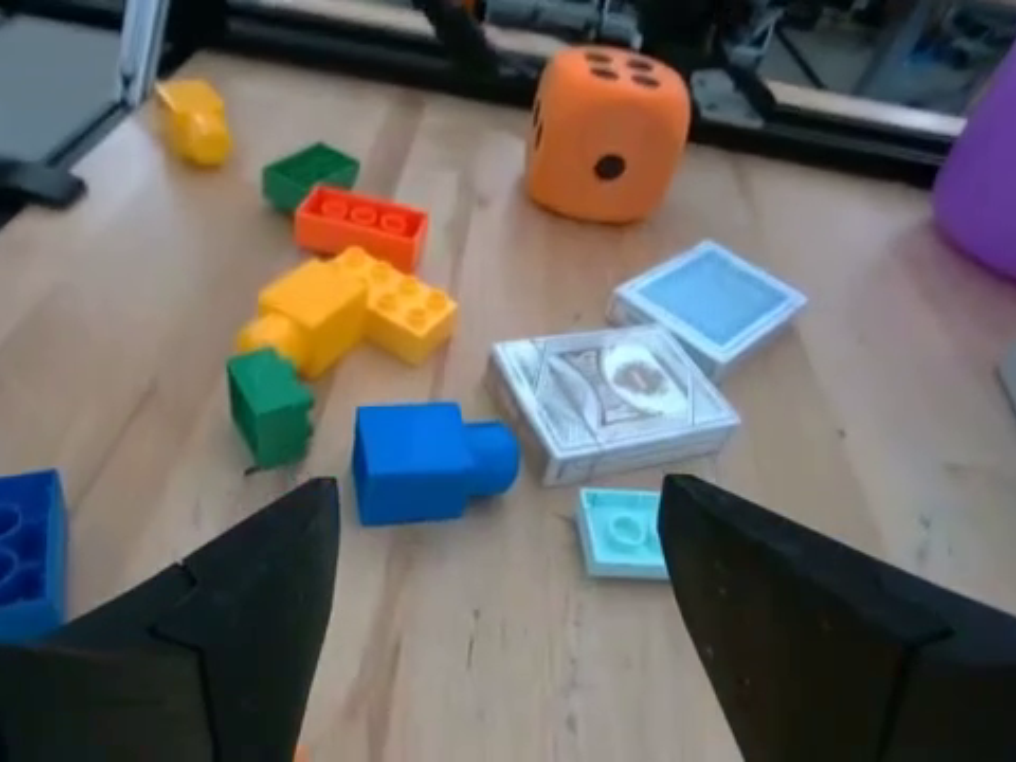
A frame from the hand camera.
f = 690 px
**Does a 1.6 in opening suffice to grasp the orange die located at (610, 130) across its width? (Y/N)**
N.

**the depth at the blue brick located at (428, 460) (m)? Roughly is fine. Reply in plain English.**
The blue brick located at (428, 460) lies at roughly 0.23 m from the camera.

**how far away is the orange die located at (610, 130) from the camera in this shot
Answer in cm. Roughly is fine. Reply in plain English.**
The orange die located at (610, 130) lies at roughly 38 cm from the camera.

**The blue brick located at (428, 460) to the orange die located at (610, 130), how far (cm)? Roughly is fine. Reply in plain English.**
A string stretched from the blue brick located at (428, 460) to the orange die located at (610, 130) would measure 24 cm.

